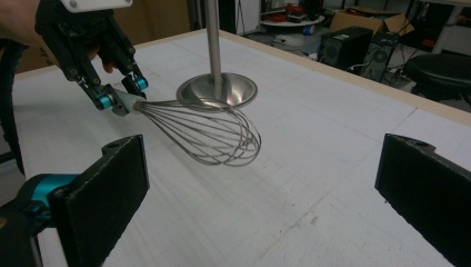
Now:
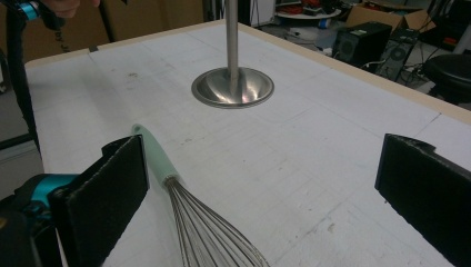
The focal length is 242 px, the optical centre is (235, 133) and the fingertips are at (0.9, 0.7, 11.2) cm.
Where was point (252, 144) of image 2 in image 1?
[237, 145]
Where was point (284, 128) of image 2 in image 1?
[268, 128]
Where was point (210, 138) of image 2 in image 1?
[195, 141]
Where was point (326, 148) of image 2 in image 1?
[308, 145]
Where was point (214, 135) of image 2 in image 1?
[199, 138]
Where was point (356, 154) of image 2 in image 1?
[337, 149]
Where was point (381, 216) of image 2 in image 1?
[362, 207]
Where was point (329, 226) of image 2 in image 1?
[312, 219]
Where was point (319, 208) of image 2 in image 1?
[302, 203]
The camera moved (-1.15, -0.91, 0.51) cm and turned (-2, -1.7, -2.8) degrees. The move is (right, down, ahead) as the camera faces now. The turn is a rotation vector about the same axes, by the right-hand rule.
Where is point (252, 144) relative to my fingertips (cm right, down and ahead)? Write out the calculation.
Match in image 1: (237, 145)
Lens distortion: small
With the camera's turn undone = (237, 145) rotated by (2, 1.7, 2.8) degrees = (244, 137)
Disparity in x = 244 − 252 = -8 px, too small to triangulate
Estimated depth ≈ 31.8 cm
Right of the camera = (x − centre x) × depth ÷ focal length = (252 − 235) × 31.8 ÷ 242 = 2.2 cm
Down from the camera = (y − centre y) × depth ÷ focal length = (144 − 133) × 31.8 ÷ 242 = 1.4 cm
From the fingertips = (right, down, depth) − fingertips = (2.2, 1.4, 31.8) − (0.9, 0.7, 11.2) = (1.3, 0.7, 20.6) cm
If I closed now, would that point be between the fingertips? no
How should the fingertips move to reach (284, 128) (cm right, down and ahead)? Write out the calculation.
Match in image 1: (268, 128)
Lens distortion: small
With the camera's turn undone = (268, 128) rotated by (2, 1.7, 2.8) degrees = (276, 121)
Disparity in x = 276 − 284 = -8 px, too small to triangulate
Estimated depth ≈ 34.3 cm
Right of the camera = (x − centre x) × depth ÷ focal length = (284 − 235) × 34.3 ÷ 242 = 6.9 cm
Down from the camera = (y − centre y) × depth ÷ focal length = (128 − 133) × 34.3 ÷ 242 = -0.7 cm
From the fingertips = (right, down, depth) − fingertips = (6.9, -0.7, 34.3) − (0.9, 0.7, 11.2) = (6.0, -1.4, 23.1) cm
If I closed now, would that point be between the fingertips? no
